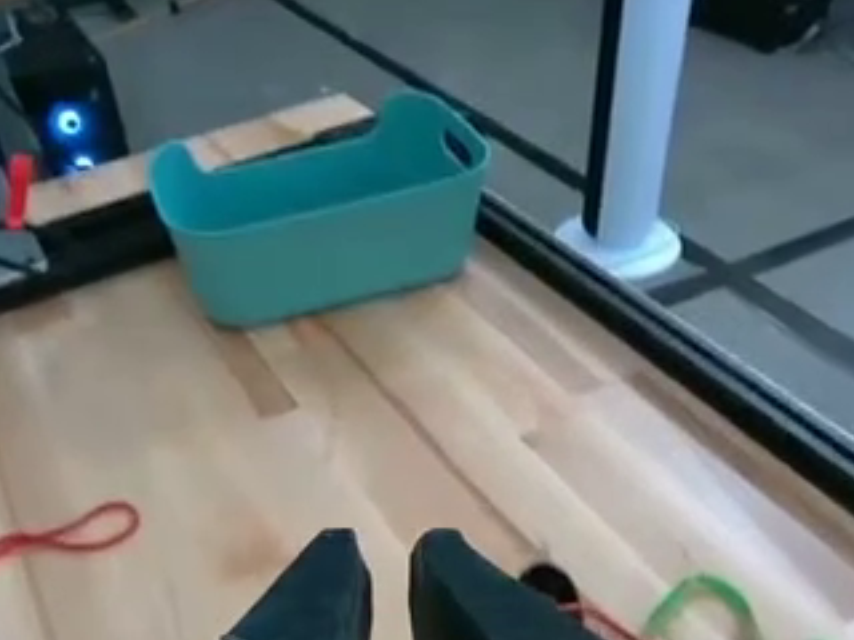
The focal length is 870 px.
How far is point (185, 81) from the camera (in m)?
3.145
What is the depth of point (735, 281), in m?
1.915
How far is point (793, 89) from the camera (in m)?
2.594
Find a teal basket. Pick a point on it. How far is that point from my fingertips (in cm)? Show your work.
Where the fingertips would meet: pixel (400, 572), depth ≈ 10.9 cm
Teal basket: pixel (324, 228), depth ≈ 50.6 cm
Forward = object depth − fingertip depth = 50.6 − 10.9 = 39.7 cm
Right of the fingertips ≈ -0.6 cm
Down from the fingertips ≈ -13.3 cm
Straight-line distance = √(forward² + right² + down²) = √(39.7² + (-0.6)² + (-13.3)²) = 41.9 cm
